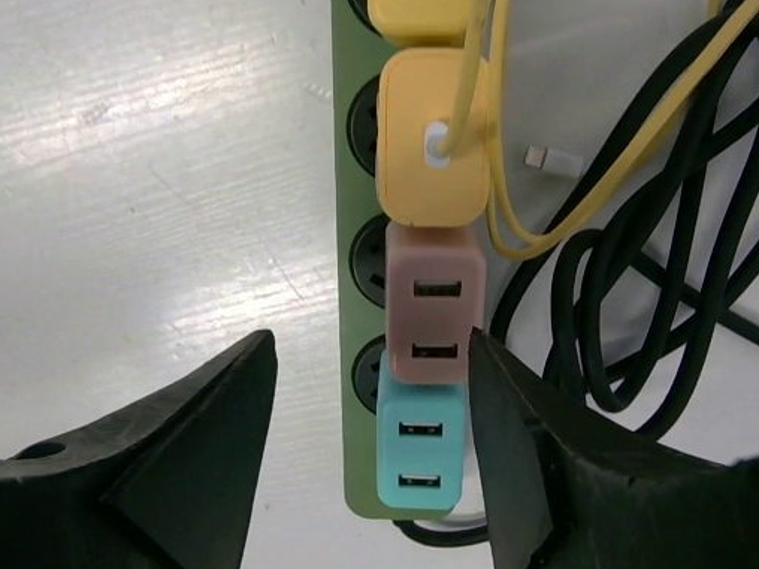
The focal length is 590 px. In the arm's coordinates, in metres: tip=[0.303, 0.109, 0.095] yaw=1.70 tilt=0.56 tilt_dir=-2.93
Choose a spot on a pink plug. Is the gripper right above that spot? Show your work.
Pink plug: pixel (434, 299)
Where the gripper would land: (383, 282)
Offset right in the picture ~ 0.016 m
Offset up in the picture ~ 0.010 m, after correcting for the viewing angle (in raw pixels, the point is below the landing spot)
Picture right, in the arm's axes = (cos(yaw), sin(yaw)) = (cos(1.70), sin(1.70)) = (-0.129, 0.992)
Picture up, in the arm's axes = (-sin(yaw), cos(yaw)) = (-0.992, -0.129)
Move = offset right * picture right + offset up * picture up = 0.016 * (-0.129, 0.992) + 0.010 * (-0.992, -0.129) = (-0.012, 0.015) m
Target = tip + move = (0.303, 0.109) + (-0.012, 0.015) = (0.291, 0.124) m
Length of the move = sqrt((-0.012)**2 + 0.015**2) = 0.019 m
Lined up (within 0.02 m)? 0.019 < 0.02, so yes
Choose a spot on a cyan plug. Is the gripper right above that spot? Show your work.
Cyan plug: pixel (423, 448)
Where the gripper would land: (383, 282)
Offset right in the picture ~ 0.014 m
Offset up in the picture ~ -0.036 m
Picture right, in the arm's axes = (cos(yaw), sin(yaw)) = (cos(1.70), sin(1.70)) = (-0.129, 0.992)
Picture up, in the arm's axes = (-sin(yaw), cos(yaw)) = (-0.992, -0.129)
Move = offset right * picture right + offset up * picture up = 0.014 * (-0.129, 0.992) + (-0.036) * (-0.992, -0.129) = (0.034, 0.019) m
Target = tip + move = (0.303, 0.109) + (0.034, 0.019) = (0.337, 0.128) m
Length of the move = sqrt(0.034**2 + 0.019**2) = 0.039 m
Lined up (within 0.02 m)? 0.039 >= 0.02, so no
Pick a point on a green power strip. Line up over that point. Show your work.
Green power strip: pixel (347, 187)
Where the gripper would land: (383, 282)
Offset right in the picture ~ -0.011 m
Offset up in the picture ~ 0.032 m
Picture right, in the arm's axes = (cos(yaw), sin(yaw)) = (cos(1.70), sin(1.70)) = (-0.129, 0.992)
Picture up, in the arm's axes = (-sin(yaw), cos(yaw)) = (-0.992, -0.129)
Move = offset right * picture right + offset up * picture up = -0.011 * (-0.129, 0.992) + 0.032 * (-0.992, -0.129) = (-0.030, -0.015) m
Target = tip + move = (0.303, 0.109) + (-0.030, -0.015) = (0.273, 0.094) m
Length of the move = sqrt((-0.030)**2 + (-0.015)**2) = 0.034 m
Lined up before the move (within 0.02 m)? 0.034 >= 0.02, so no
